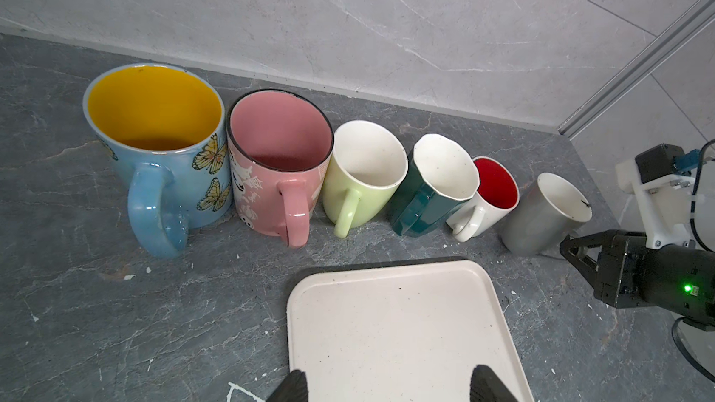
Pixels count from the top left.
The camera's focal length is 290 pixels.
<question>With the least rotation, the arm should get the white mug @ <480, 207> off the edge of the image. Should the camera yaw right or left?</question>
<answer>Left</answer>
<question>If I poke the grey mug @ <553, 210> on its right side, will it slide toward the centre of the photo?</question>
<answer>Yes</answer>
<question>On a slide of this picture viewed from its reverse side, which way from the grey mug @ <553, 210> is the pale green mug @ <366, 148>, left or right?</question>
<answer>Right</answer>
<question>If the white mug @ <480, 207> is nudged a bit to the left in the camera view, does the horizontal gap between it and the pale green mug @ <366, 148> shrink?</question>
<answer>Yes</answer>
